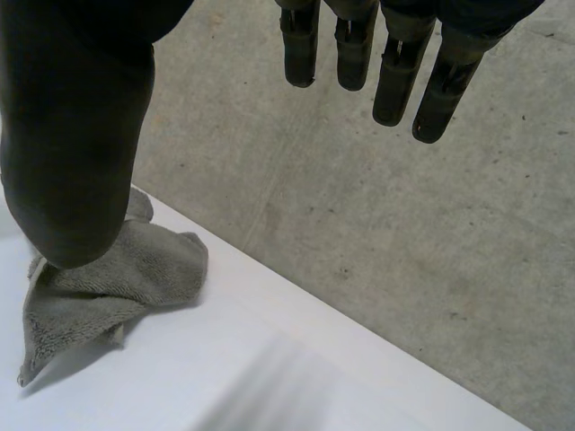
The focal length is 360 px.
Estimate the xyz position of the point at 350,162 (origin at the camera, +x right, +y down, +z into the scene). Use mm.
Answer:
(123, -92, 655)

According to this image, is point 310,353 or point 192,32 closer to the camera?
point 310,353

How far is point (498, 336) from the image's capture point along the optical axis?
23.40 inches

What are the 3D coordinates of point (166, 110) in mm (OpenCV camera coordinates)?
(-263, -227, 788)

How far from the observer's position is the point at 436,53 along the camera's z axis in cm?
58.3

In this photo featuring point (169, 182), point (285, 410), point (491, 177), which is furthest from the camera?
point (169, 182)

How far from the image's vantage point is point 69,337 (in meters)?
0.312

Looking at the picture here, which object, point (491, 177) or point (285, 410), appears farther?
point (491, 177)

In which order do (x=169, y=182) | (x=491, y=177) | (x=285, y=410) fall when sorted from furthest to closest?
(x=169, y=182)
(x=491, y=177)
(x=285, y=410)

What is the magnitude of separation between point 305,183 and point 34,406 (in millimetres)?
519

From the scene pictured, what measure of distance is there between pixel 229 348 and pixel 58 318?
208 millimetres

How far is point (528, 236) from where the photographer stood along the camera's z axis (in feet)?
1.848

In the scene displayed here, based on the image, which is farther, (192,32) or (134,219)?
(192,32)

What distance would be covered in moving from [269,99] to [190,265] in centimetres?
38.6

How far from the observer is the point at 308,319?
61.2 cm

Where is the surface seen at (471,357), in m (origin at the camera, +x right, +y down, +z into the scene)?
(0.327, 0.254, 0.614)

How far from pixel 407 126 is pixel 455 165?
0.104 m

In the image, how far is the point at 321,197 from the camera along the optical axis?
682 mm

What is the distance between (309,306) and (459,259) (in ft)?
0.905

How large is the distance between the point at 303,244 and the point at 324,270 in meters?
0.066

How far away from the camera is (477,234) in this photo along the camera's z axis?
1.937 feet

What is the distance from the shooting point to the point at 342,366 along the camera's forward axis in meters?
0.523

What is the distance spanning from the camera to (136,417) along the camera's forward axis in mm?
316
